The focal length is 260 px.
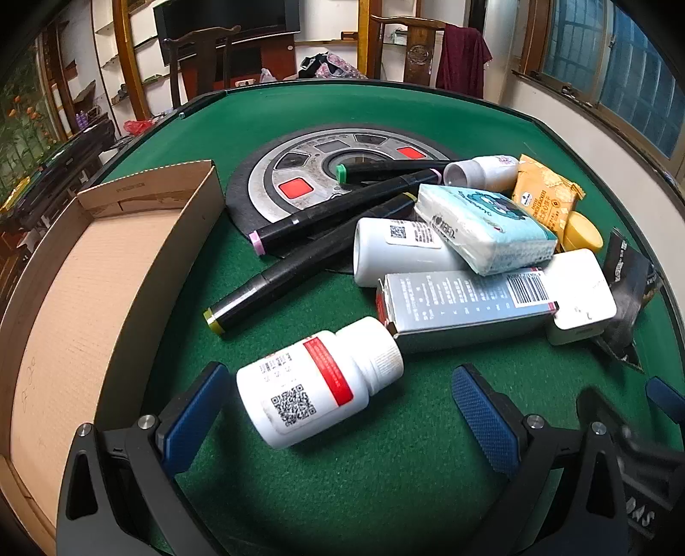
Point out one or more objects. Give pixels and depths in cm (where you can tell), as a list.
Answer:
- brown cardboard box (163, 282): 11.5 cm
- long silver box (467, 310): 10.0 cm
- small white bottle (482, 171): 16.1 cm
- orange snack pack (546, 195): 14.1 cm
- red band (330, 374)
- yellow round lid (582, 233)

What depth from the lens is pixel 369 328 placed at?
0.096 metres

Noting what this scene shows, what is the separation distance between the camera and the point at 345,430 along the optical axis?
9.7 cm

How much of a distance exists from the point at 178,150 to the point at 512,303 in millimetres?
375

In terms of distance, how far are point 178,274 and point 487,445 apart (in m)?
0.169

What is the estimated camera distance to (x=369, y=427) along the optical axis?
0.098m

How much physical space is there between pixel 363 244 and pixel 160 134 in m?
0.465

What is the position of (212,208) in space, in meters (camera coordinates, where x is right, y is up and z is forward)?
(-0.088, 0.055, 0.159)

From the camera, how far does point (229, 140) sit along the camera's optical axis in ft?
0.843

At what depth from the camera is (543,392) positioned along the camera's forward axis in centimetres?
10.0

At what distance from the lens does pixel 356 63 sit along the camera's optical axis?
144.3cm

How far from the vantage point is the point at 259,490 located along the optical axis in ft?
0.264

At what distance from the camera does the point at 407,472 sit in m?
0.086

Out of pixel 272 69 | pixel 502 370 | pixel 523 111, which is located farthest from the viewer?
pixel 272 69

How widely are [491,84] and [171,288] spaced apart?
2.034m

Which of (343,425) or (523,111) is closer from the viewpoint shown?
(343,425)

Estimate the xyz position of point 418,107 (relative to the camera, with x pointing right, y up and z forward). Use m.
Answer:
(0.120, 0.281, 0.330)

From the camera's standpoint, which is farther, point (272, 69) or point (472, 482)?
point (272, 69)
